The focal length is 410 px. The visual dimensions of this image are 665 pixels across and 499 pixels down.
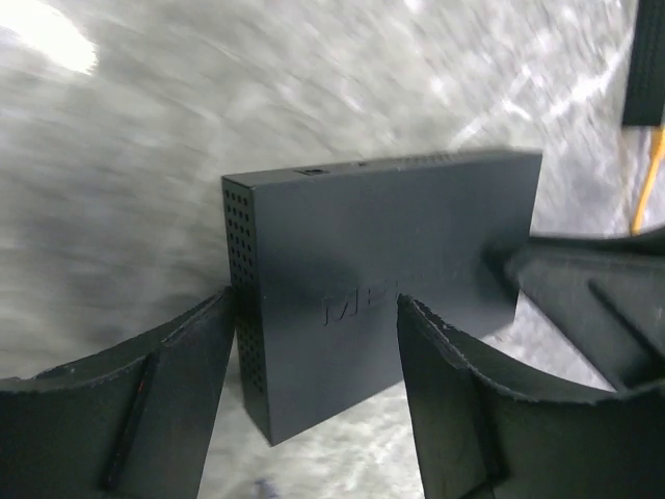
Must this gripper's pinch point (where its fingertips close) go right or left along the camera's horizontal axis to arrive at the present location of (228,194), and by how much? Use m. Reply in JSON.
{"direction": "left", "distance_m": 0.029}

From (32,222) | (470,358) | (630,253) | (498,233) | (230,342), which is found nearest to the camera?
(470,358)

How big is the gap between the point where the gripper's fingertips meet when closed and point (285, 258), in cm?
2.5

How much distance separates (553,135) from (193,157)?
0.738ft

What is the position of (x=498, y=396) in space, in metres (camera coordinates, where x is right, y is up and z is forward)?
(0.025, -0.022, 0.060)

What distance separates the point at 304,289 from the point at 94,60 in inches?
3.56

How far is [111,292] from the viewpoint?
128 mm

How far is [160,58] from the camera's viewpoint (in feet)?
0.387

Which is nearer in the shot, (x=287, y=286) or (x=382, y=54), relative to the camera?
(x=287, y=286)

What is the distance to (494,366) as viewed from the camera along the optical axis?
0.081 meters

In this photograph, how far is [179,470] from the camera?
9.8 cm

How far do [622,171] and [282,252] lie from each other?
329mm

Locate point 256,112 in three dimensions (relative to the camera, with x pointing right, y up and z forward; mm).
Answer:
(-26, 48, 139)

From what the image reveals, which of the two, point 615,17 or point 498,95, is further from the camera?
point 615,17

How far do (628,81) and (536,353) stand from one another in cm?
21.5

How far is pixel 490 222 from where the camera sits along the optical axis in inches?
7.65

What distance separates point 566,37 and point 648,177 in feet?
0.597

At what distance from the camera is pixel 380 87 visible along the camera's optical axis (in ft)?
0.546

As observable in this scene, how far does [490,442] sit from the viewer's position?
0.063 meters

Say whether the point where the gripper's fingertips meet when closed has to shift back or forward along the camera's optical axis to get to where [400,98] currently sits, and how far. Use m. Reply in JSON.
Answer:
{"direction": "forward", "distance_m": 0.024}

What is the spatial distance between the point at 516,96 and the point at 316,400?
0.621 feet

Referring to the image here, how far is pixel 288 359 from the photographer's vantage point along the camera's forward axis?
14.4 cm

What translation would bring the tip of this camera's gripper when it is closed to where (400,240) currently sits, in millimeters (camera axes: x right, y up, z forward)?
(33, 22, 11)

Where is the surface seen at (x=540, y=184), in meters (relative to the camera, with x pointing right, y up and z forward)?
(0.135, 0.044, 0.261)

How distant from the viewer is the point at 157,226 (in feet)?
0.428

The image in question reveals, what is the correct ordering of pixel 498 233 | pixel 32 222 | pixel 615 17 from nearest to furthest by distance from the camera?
pixel 32 222
pixel 498 233
pixel 615 17

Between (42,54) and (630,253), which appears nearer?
(42,54)
